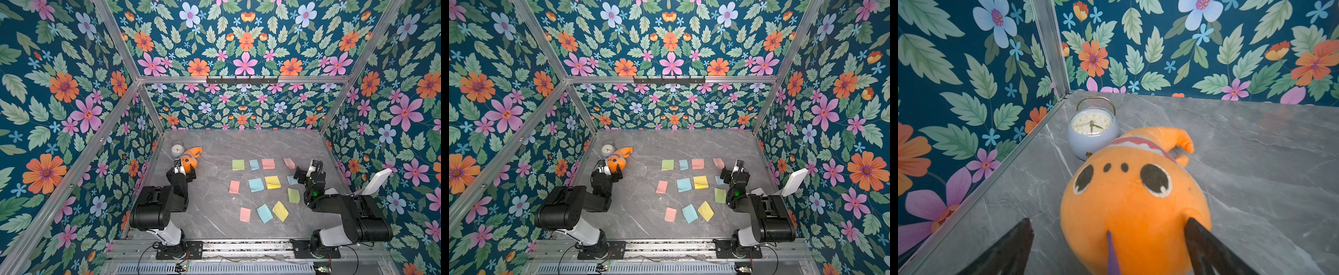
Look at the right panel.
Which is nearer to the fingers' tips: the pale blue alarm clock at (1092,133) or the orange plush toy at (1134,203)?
The orange plush toy

